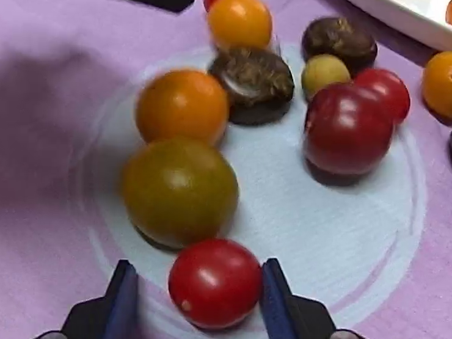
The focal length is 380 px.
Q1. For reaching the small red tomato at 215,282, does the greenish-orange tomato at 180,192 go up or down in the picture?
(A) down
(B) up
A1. A

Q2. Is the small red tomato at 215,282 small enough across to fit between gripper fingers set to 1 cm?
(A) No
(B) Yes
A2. A

